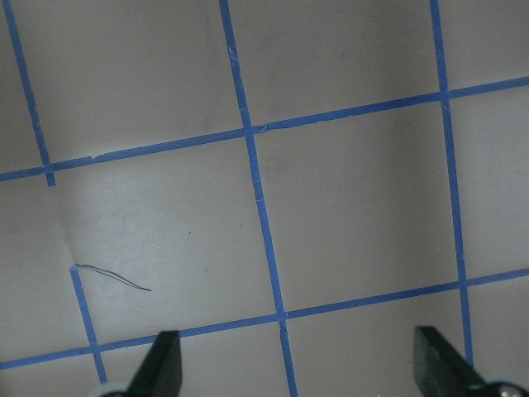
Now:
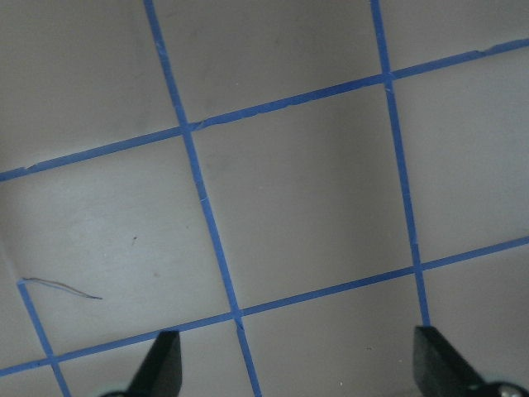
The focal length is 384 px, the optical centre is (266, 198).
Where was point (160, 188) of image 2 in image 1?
[219, 187]
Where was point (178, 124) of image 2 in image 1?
[242, 126]
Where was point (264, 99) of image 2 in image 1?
[325, 108]
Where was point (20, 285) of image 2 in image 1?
[73, 271]
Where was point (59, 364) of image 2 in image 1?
[101, 353]
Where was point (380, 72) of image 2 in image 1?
[438, 90]
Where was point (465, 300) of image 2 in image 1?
[507, 320]
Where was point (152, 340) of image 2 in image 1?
[195, 336]
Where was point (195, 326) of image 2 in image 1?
[240, 325]
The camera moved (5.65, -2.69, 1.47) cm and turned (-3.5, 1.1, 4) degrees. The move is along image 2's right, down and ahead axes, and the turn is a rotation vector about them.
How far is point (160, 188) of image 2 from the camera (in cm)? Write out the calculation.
Match in image 1: (219, 187)
Lens distortion: small
With the camera's turn undone = (219, 187) rotated by (3.5, -1.1, -4) degrees = (210, 167)
Parallax in x = 210 − 160 = 50 px
Pixels from centre = 210 − 266 = -56 px
Depth = (focal length × move right − pixels from centre × move ahead) / parallax = (384 × 5.65 − (-56) × 1.47) / 50 = (2169.6 − (-82.32)) / 50 = 2251.92 / 50 = 45.0 cm
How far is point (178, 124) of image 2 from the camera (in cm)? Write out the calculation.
Match in image 1: (242, 126)
Lens distortion: small
With the camera's turn undone = (242, 126) rotated by (3.5, -1.1, -4) degrees = (228, 103)
Parallax in x = 228 − 178 = 50 px
Pixels from centre = 228 − 266 = -38 px
Depth = (focal length × move right − pixels from centre × move ahead) / parallax = (384 × 5.65 − (-38) × 1.47) / 50 = (2169.6 − (-55.86)) / 50 = 2225.46 / 50 = 44.5 cm
